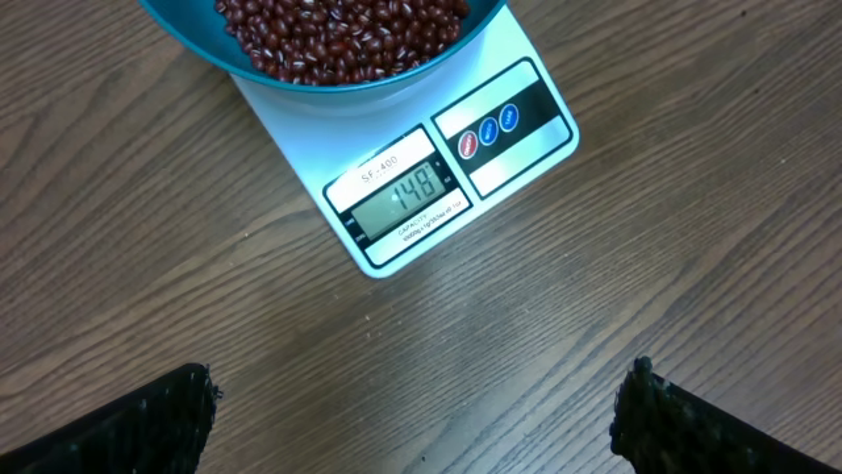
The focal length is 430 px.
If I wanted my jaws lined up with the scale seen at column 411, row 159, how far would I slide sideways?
0.6 cm left
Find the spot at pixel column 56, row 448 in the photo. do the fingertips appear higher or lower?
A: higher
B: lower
A: higher
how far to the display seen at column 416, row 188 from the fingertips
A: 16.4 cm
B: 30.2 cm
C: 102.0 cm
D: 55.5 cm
A: 16.4 cm
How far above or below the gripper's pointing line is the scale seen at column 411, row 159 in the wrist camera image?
0.5 cm up
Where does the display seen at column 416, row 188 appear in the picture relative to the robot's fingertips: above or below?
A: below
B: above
B: above
